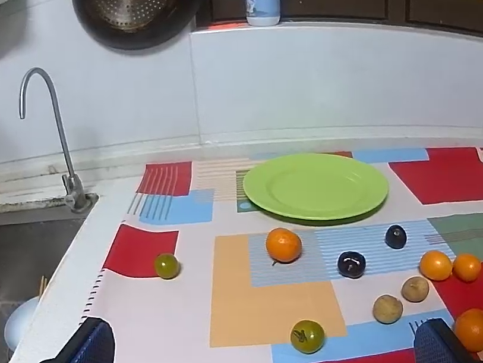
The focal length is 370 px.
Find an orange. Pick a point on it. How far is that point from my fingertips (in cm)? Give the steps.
Where the fingertips would meet: at (263, 312), depth ~ 13.1 cm
Orange: at (283, 244), depth ~ 39.6 cm
Ahead = object depth - fingertip depth = 39.6 - 13.1 = 26.5 cm
Right of the fingertips ~ 2.1 cm
Down from the fingertips ~ -0.5 cm
Straight-line distance = sqrt(ahead**2 + right**2 + down**2) = sqrt(26.5**2 + 2.1**2 + (-0.5)**2) = 26.6 cm
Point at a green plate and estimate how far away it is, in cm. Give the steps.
Position in the image: (316, 186)
Edges: (242, 184), (389, 191)
Size in the image = sqrt((389 - 242)**2 + (191 - 184)**2) = 147 px
Physical size ~ 21.8 cm
Distance = focal length * physical size / size in the image = 370 * 21.8 / 147 = 54.9 cm
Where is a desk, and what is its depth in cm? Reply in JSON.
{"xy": [126, 224], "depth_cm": 47.4}
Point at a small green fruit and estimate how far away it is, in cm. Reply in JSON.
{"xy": [167, 265], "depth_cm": 38.7}
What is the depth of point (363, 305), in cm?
34.8
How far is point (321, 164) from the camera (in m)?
0.611
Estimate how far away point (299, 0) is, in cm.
58.1
